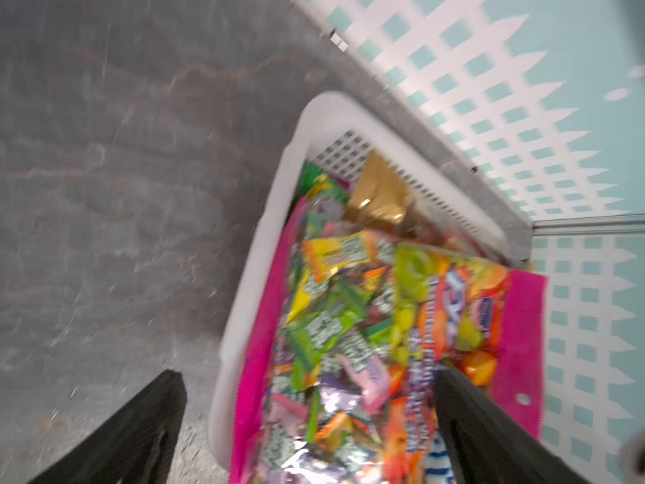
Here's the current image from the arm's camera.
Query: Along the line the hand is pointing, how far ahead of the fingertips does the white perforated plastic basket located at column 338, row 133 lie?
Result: 18.2 cm
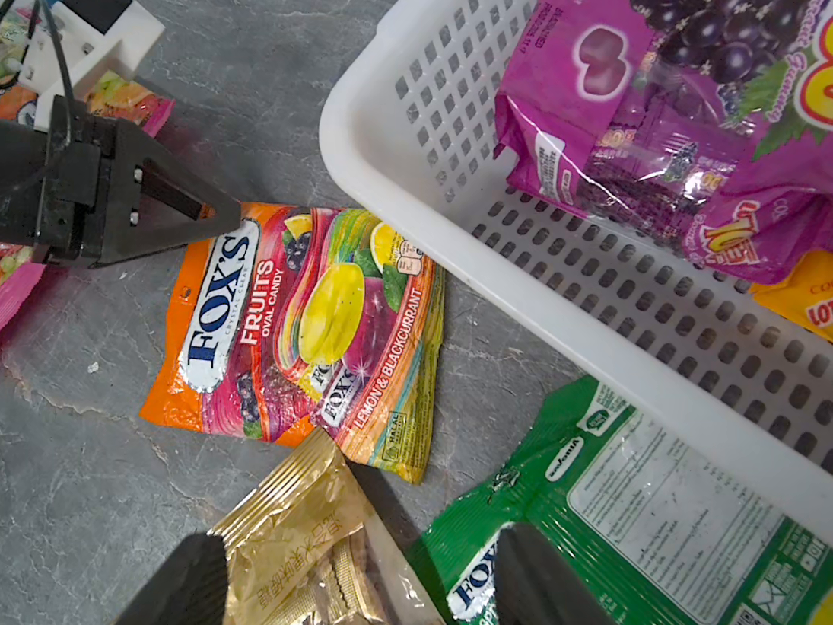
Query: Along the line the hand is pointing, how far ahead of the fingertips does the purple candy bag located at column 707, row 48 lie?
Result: 17.9 cm
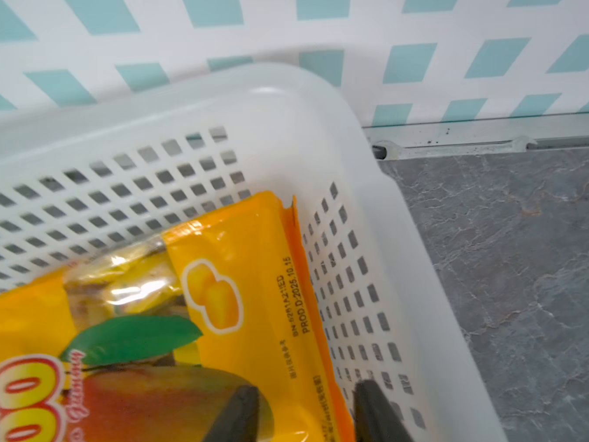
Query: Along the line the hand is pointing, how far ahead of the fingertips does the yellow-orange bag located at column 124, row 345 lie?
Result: 3.3 cm
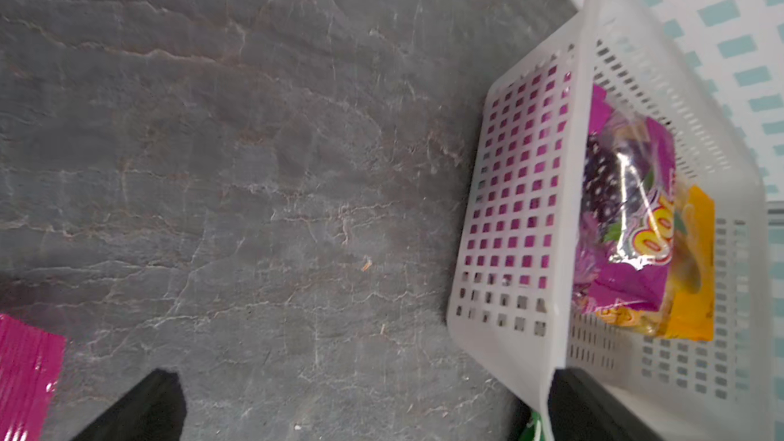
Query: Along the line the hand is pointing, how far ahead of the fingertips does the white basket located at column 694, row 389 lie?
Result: 17.8 cm
